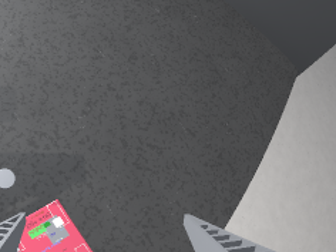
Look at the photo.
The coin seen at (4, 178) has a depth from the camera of 13 in.
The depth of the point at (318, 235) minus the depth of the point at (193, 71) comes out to 45 in.
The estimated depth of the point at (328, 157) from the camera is 79 in.
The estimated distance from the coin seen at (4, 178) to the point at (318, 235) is 74 in.
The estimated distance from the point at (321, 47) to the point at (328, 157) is 65 in.
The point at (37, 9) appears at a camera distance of 17 in.
